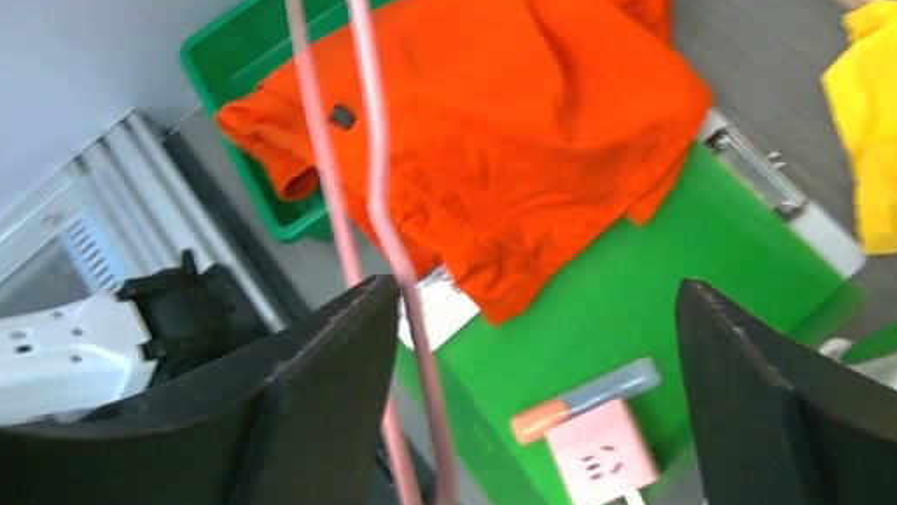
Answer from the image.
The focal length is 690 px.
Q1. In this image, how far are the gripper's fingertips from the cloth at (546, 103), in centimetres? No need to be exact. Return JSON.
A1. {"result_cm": 37}

